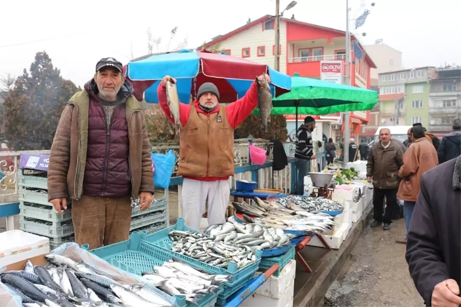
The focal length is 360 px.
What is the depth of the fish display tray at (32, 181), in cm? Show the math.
Endpoints: (18, 179), (47, 183)
Real size ~ 30.9 cm
Size in pixels = sqrt((47 - 18)**2 + (183 - 179)**2) = 29 px
Depth = focal length * real size / size in pixels = 360 * 30.9 / 29 = 383.6 cm
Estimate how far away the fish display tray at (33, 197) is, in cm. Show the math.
Endpoints: (18, 199), (51, 204)
Real size ~ 34.5 cm
Size in pixels = sqrt((51 - 18)**2 + (204 - 199)**2) = 33 px
Depth = focal length * real size / size in pixels = 360 * 34.5 / 33 = 376.4 cm
